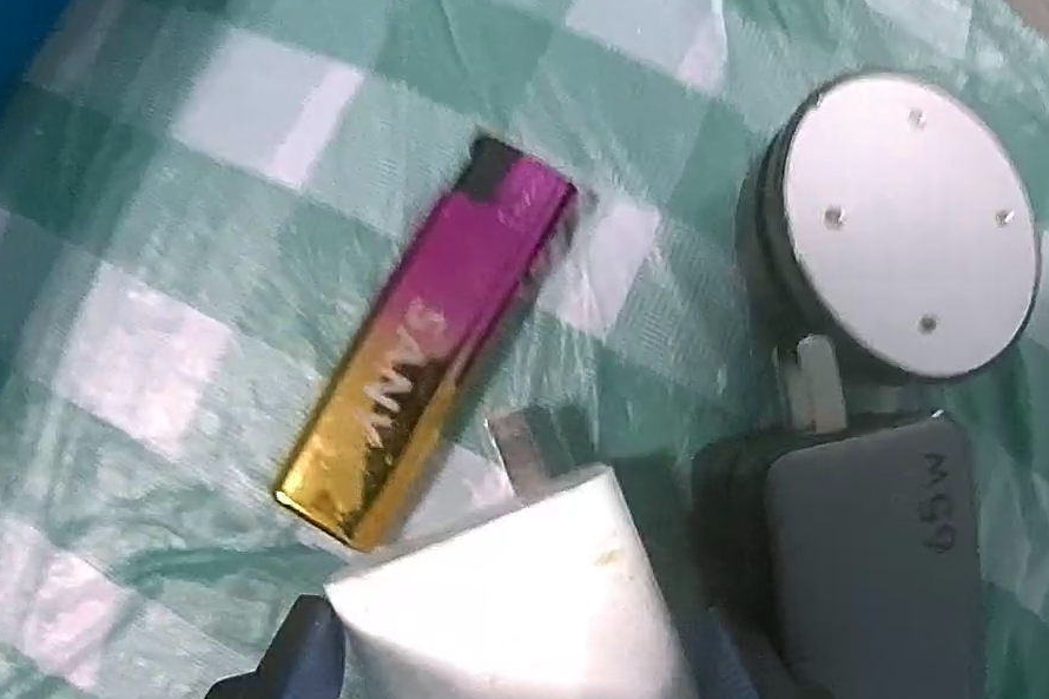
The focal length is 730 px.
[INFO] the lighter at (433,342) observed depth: 5.0 in
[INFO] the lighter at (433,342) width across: 0.9 in
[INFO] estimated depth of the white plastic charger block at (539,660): 4.3 in
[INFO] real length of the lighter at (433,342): 3.1 in
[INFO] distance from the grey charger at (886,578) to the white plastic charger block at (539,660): 2.2 in
